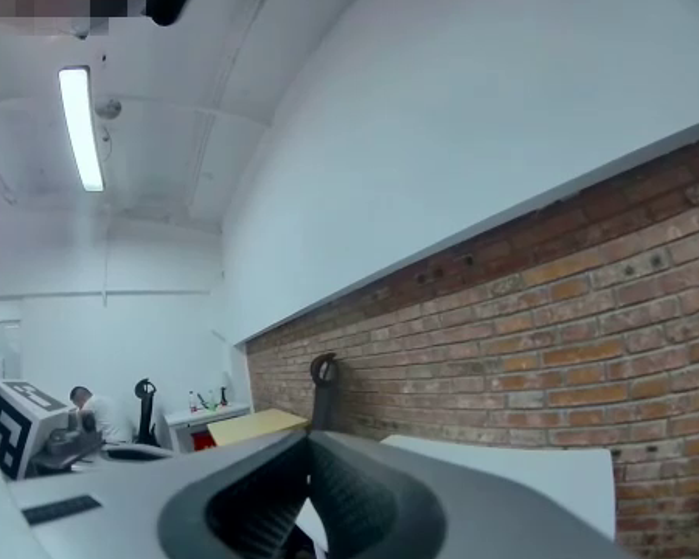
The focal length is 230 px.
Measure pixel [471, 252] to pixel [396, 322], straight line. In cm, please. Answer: ~39.6 centimetres
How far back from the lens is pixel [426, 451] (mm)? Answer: ~686 millimetres
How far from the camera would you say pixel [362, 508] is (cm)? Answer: ~6.0 centimetres
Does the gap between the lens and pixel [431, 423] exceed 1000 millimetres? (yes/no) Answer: no
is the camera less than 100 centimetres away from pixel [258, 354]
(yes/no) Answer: no
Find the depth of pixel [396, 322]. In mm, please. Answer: ~964 millimetres
